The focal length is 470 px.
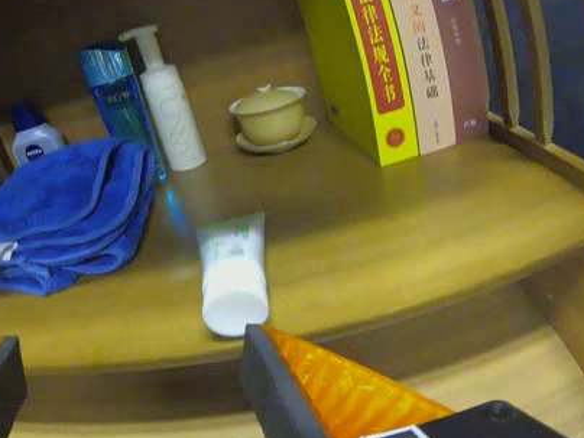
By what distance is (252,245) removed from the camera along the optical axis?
0.318m

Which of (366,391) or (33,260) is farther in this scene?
(33,260)

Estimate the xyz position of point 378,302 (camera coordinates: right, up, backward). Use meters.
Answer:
(0.054, -0.057, -0.279)

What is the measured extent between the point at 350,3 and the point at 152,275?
297 millimetres

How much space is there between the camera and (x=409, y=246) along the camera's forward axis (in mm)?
323

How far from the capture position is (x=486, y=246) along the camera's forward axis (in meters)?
0.302

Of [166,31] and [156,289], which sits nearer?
[156,289]

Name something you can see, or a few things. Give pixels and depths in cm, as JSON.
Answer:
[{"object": "lidded tea cup", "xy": [269, 117], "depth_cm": 49.7}, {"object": "white pump bottle", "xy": [169, 99], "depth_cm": 49.6}, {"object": "white tube", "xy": [234, 275], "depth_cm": 27.4}, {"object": "folded blue towel", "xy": [54, 214], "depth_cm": 34.5}, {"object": "small blue-capped bottle", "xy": [32, 136], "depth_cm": 48.1}]

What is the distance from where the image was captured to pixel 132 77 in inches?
18.16

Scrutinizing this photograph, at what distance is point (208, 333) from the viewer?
28.4cm

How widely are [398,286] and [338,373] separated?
0.547ft

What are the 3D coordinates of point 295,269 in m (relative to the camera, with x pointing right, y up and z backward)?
(0.004, -0.039, -0.326)

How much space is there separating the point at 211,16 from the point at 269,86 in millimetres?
114

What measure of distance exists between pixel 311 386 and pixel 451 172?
0.320m

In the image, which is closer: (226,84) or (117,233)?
(117,233)

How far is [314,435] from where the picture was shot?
97mm

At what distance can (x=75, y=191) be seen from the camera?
0.360 meters

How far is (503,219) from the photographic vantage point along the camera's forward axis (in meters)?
0.323
